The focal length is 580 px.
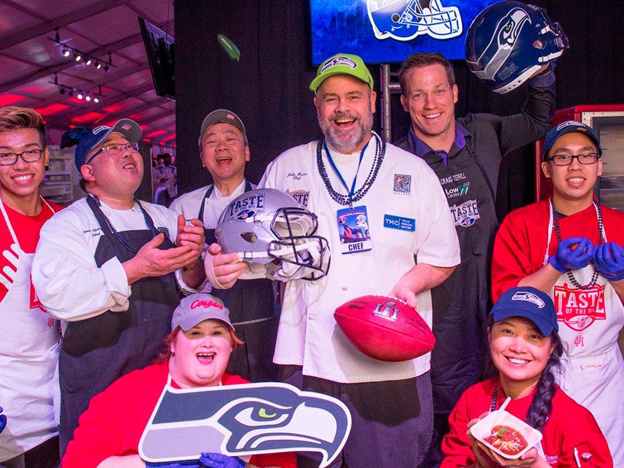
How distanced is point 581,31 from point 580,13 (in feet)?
0.47

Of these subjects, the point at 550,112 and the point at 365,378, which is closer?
the point at 365,378

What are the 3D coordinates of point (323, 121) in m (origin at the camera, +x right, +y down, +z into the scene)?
(0.05, -0.48, 2.45)

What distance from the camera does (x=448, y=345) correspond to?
9.81 ft

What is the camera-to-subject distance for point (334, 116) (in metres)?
2.42

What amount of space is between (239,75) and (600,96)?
2.89 metres

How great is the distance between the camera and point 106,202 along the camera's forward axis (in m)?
2.48

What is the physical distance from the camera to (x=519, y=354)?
6.59ft

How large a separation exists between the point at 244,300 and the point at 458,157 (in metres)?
1.35

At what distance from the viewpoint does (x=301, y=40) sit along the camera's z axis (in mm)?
4612

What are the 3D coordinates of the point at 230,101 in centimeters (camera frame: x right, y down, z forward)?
(-66, -108, 468)

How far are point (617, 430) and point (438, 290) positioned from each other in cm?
98

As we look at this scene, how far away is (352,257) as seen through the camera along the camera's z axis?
2336mm

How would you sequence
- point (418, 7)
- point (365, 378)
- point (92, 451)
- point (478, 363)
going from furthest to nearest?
point (418, 7) → point (478, 363) → point (365, 378) → point (92, 451)

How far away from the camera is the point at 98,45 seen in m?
14.2

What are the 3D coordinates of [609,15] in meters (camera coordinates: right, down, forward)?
(2.33, -1.71, 4.60)

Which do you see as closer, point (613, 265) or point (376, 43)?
point (613, 265)

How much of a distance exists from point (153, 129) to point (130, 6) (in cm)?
1513

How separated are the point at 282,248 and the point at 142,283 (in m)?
0.73

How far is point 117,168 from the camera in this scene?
8.02ft

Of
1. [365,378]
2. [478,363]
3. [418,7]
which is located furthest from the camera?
[418,7]

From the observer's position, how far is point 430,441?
7.97ft

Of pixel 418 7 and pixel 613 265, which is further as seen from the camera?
pixel 418 7
